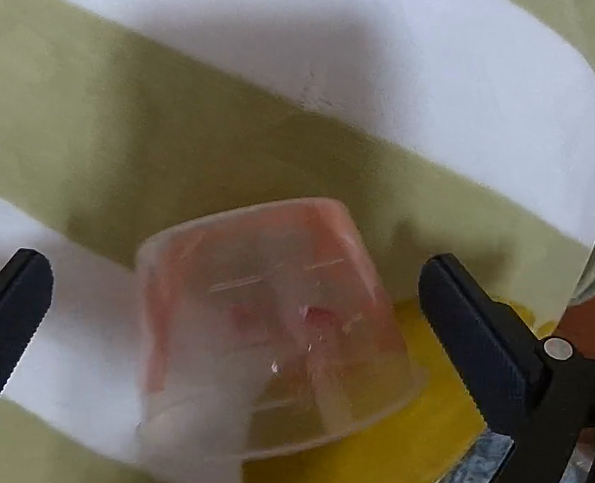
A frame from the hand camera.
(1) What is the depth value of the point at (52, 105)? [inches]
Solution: Looks like 4 in.
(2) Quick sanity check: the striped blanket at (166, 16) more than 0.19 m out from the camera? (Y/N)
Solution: N.
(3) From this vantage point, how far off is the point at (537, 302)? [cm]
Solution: Roughly 14 cm.
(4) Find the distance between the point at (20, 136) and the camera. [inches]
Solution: About 4 in.
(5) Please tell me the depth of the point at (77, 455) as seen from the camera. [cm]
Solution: 13 cm from the camera.
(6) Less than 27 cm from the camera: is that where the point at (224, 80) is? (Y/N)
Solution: Y.
